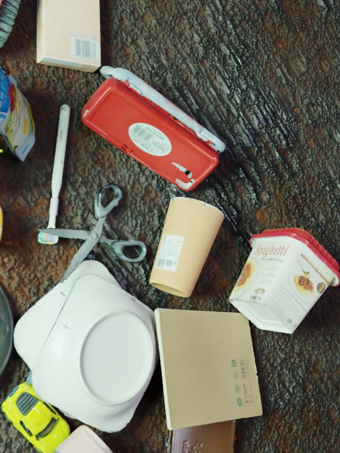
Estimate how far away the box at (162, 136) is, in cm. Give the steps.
Opposite edges: (96, 88), (213, 170)
Actual span across the line of sight ≈ 19.9 cm
Span in the image = sqrt((213 - 96)^2 + (170 - 88)^2) = 143 px
Focal length ≈ 580 px
Depth = focal length * actual span / span in the image = 580 * 19.9 / 143 = 80.7 cm
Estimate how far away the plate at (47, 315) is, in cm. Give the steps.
Opposite edges: (102, 264), (20, 356)
Actual span across the line of sight ≈ 15.3 cm
Span in the image = sqrt((102 - 20)^2 + (356 - 264)^2) = 123 px
Depth = focal length * actual span / span in the image = 580 * 15.3 / 123 = 72.1 cm
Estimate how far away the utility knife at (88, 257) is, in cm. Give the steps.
Opposite edges: (93, 251), (25, 382)
Actual span across the line of sight ≈ 18.5 cm
Span in the image = sqrt((93 - 25)^2 + (382 - 251)^2) = 148 px
Depth = focal length * actual span / span in the image = 580 * 18.5 / 148 = 72.5 cm
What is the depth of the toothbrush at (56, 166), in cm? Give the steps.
Opposite edges: (69, 107), (46, 244)
Actual span across the line of sight ≈ 18.1 cm
Span in the image = sqrt((69 - 46)^2 + (244 - 107)^2) = 139 px
Depth = focal length * actual span / span in the image = 580 * 18.1 / 139 = 75.5 cm
